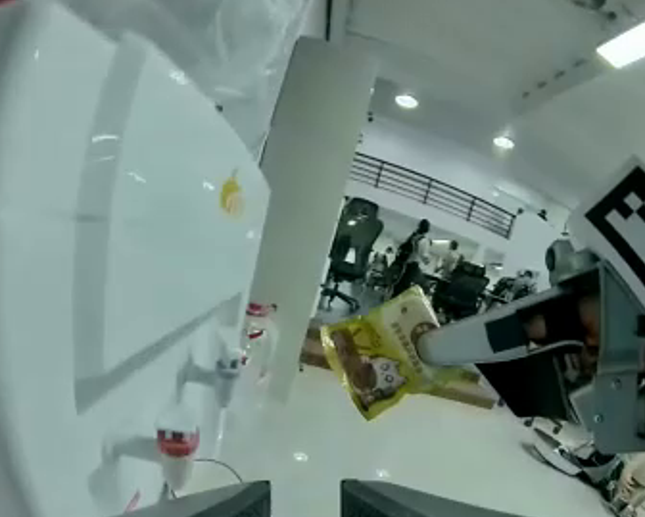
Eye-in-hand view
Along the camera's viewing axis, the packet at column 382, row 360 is 211 millimeters out.
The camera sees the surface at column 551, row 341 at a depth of 151 millimeters.
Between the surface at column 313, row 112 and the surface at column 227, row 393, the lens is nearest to the surface at column 227, row 393.
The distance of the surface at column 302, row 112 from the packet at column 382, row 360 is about 1537 millimeters.
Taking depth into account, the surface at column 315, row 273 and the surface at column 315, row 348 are 1090 millimeters apart.
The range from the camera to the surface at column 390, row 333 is 219 millimeters.
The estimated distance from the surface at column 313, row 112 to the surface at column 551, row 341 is 1577 millimeters.
